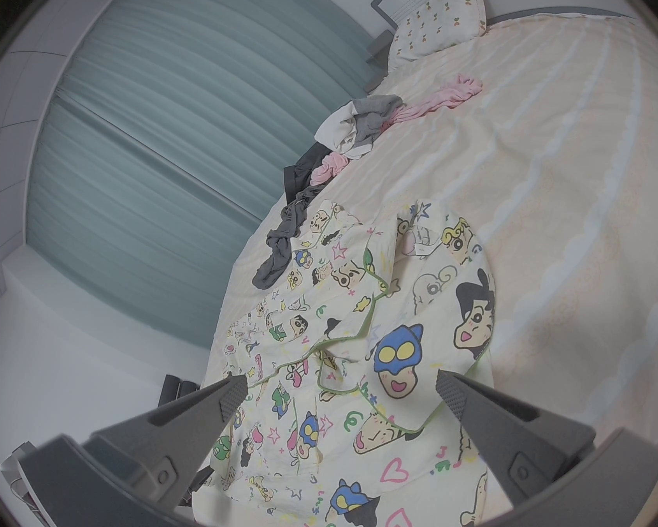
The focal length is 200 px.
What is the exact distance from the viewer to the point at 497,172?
0.531 ft

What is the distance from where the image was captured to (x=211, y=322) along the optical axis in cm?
191.5

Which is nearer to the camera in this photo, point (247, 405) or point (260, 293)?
point (247, 405)

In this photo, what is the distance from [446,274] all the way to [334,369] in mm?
145

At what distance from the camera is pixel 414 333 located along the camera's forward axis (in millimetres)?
123

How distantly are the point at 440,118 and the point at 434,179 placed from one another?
171 mm

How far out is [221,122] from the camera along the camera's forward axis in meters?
1.148

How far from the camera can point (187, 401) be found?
0.052m

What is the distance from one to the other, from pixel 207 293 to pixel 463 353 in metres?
2.075

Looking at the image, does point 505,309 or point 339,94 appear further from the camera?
point 339,94

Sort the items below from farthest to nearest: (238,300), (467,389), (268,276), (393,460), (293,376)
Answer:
(238,300), (268,276), (293,376), (393,460), (467,389)

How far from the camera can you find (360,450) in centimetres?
11.8

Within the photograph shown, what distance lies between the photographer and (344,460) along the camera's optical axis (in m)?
0.122

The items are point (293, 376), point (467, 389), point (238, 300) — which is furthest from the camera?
point (238, 300)

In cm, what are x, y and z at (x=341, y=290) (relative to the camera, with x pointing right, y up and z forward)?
(1.7, -3.5, 25.7)

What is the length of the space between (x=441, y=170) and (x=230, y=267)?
1.786m

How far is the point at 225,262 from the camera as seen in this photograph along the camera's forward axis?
165.7cm

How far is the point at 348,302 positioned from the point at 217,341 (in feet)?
2.491

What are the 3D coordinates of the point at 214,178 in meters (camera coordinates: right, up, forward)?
(-0.842, 0.633, 1.315)

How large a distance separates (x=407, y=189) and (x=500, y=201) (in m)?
0.135

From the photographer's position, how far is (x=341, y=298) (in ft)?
0.823

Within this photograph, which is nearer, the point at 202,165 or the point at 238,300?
the point at 238,300

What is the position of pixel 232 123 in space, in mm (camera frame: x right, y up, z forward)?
(-670, 977, 1174)
